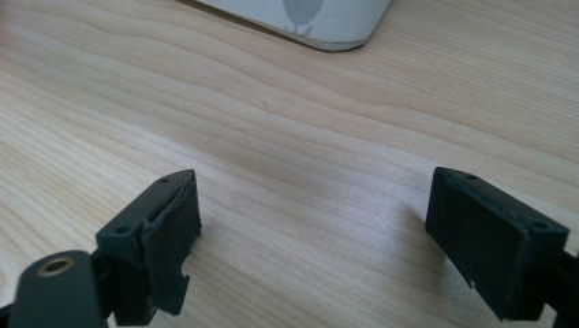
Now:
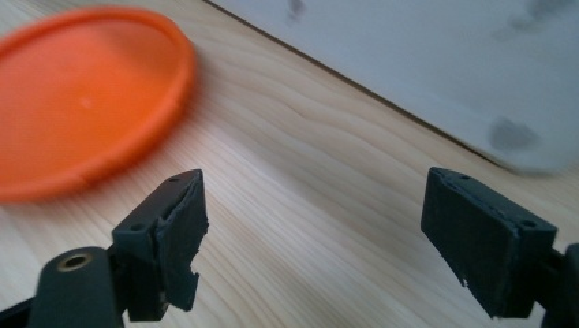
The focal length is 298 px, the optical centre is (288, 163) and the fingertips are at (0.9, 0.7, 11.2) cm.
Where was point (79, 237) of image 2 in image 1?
out of view
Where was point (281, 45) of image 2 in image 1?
out of view
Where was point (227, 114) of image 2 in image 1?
[9, 39]
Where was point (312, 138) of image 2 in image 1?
[113, 51]
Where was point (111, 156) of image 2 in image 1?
out of view
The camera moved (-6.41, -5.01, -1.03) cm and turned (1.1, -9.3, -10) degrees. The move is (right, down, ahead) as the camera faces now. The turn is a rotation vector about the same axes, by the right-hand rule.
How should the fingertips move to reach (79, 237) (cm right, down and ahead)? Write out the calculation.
In image 1: out of view, so can't triangulate
Depth ≈ 14.5 cm
Right of the camera = (x - centre x) * depth / focal length = (79 - 288) * 14.5 / 298 = -10.2 cm
Down from the camera = (y - centre y) * depth / focal length = (237 - 163) * 14.5 / 298 = 3.6 cm
From the fingertips = (right, down, depth) - fingertips = (-10.2, 3.6, 14.5) - (0.9, 0.7, 11.2) = (-11.1, 2.9, 3.3) cm
Between the fingers? no
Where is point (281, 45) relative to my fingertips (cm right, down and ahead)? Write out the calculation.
In image 1: out of view, so can't triangulate
Depth ≈ 20.8 cm
Right of the camera = (x - centre x) * depth / focal length = (281 - 288) * 20.8 / 298 = -0.5 cm
Down from the camera = (y - centre y) * depth / focal length = (45 - 163) * 20.8 / 298 = -8.2 cm
From the fingertips = (right, down, depth) - fingertips = (-0.5, -8.2, 20.8) - (0.9, 0.7, 11.2) = (-1.4, -8.9, 9.6) cm
Between the fingers? no
